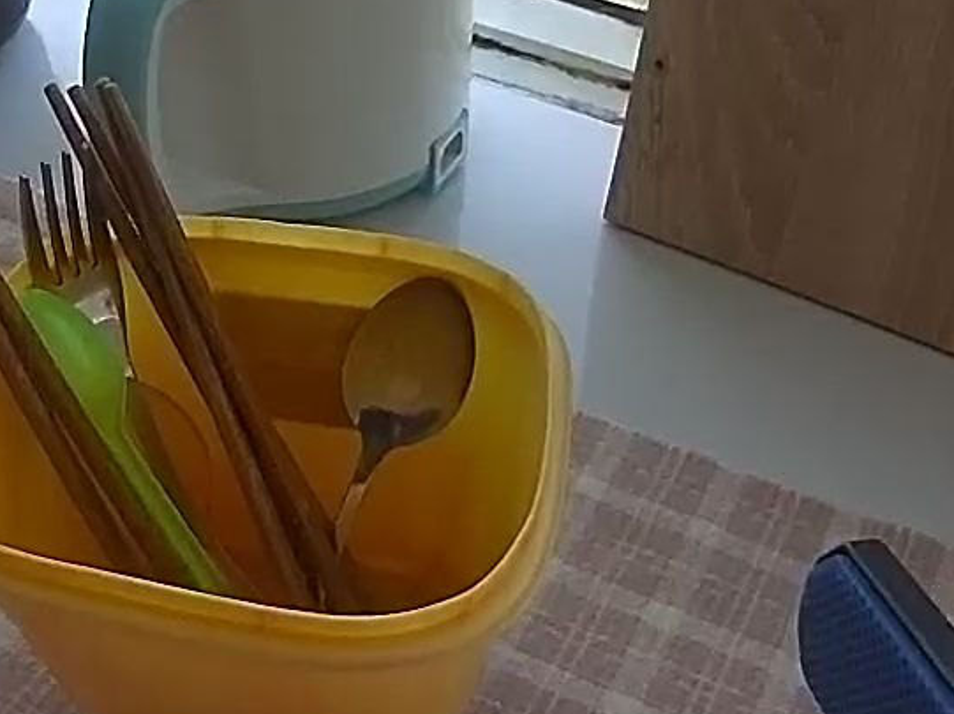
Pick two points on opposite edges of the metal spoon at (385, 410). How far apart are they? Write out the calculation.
Real span ~ 3.0 cm
Opposite edges: (346, 409), (455, 414)
Apparent span = sqrt((455 - 346)**2 + (414 - 409)**2) = 109 px
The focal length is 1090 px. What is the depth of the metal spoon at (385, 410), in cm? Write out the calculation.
Depth = focal length * real span / apparent span = 1090 * 3.0 / 109 = 30.0 cm
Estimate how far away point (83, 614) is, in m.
0.207
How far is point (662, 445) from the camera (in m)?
0.400
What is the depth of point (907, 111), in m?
0.398
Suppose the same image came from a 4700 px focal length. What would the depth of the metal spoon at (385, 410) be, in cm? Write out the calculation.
Depth = focal length * real span / apparent span = 4700 * 3.0 / 109 = 129.4 cm
